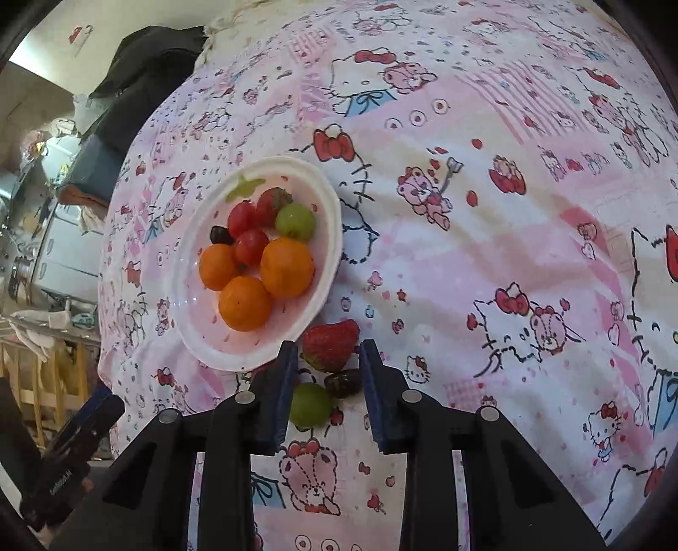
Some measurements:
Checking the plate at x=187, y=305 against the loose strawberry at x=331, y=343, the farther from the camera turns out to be the plate.
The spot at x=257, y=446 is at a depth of 6 cm.
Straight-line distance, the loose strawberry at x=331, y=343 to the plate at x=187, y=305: 17 cm.
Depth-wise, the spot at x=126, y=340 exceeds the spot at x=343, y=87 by 8 cm.
